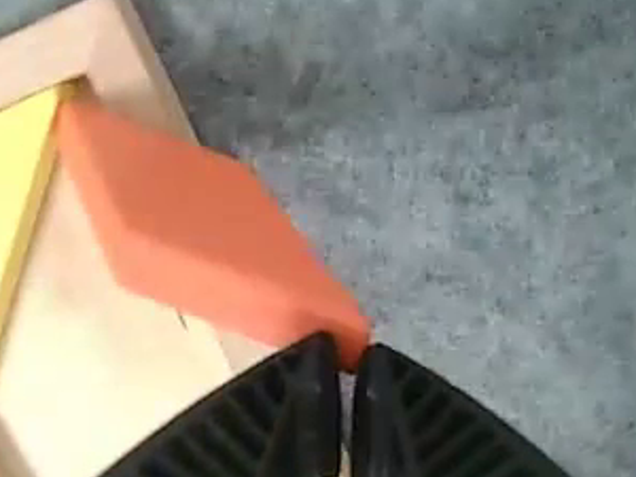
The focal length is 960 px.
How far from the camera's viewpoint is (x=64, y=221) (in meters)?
0.17

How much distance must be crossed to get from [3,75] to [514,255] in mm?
93

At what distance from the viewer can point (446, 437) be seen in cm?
10.9

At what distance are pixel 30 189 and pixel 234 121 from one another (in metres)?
0.04

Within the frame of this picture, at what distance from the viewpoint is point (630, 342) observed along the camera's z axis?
171mm

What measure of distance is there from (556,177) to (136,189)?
0.235 feet

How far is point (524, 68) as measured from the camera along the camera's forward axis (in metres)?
0.16

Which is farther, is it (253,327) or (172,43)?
(172,43)

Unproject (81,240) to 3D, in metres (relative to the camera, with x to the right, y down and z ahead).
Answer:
(-0.042, 0.000, 0.175)

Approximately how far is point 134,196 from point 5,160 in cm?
4.5

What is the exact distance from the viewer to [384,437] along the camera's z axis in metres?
0.11

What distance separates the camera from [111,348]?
179mm

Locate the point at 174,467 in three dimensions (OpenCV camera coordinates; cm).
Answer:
(-1.5, 2.4, 10.2)

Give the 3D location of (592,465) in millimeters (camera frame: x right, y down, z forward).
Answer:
(51, 42, 179)

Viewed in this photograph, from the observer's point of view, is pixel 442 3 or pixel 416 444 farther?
pixel 442 3

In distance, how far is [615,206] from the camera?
16.4 cm

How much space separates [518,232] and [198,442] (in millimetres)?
81

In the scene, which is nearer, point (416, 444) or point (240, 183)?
point (416, 444)

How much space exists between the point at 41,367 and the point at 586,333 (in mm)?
100

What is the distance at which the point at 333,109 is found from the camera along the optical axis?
0.17 m

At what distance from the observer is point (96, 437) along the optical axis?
0.18m
